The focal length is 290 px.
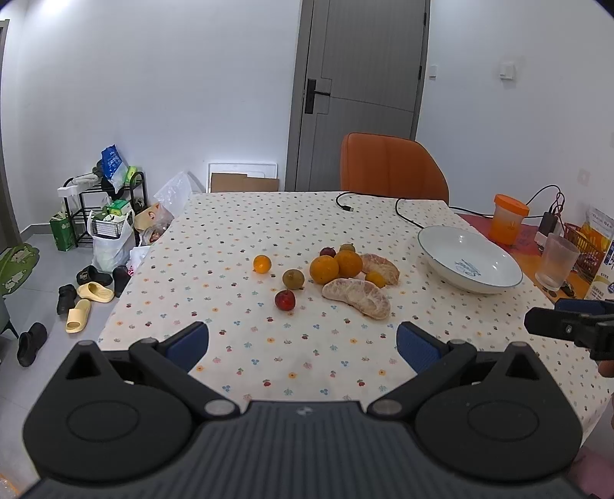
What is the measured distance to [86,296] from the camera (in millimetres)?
1264

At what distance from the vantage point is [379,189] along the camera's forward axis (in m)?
0.88

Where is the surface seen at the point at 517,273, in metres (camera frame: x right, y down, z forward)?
(0.371, 0.029, 0.398)

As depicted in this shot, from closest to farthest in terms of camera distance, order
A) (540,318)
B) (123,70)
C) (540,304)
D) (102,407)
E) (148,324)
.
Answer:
(102,407)
(540,318)
(148,324)
(540,304)
(123,70)

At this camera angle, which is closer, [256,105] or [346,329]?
[346,329]

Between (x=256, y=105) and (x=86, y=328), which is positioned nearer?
(x=86, y=328)

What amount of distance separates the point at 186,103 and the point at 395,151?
1.40m

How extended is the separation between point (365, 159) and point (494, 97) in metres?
0.90

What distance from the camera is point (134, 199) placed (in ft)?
5.57

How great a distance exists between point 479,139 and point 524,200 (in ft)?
1.46

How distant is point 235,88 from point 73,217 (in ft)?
4.97

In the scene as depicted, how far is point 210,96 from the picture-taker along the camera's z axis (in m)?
1.54

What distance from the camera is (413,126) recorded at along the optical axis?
1.79m

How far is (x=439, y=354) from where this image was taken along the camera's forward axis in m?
0.09

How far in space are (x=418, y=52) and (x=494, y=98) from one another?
0.83 m

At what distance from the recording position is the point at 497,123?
1.03 m

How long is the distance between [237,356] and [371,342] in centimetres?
14.5

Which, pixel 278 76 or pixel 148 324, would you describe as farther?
pixel 278 76

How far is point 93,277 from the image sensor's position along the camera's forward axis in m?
1.39

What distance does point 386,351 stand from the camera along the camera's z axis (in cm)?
29.0

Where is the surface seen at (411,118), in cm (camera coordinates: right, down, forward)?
(75.2, -97.3, 175.7)

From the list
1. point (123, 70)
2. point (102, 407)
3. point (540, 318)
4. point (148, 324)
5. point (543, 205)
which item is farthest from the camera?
point (123, 70)

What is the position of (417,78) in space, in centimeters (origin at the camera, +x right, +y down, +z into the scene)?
(78.4, -124.4, 160.8)
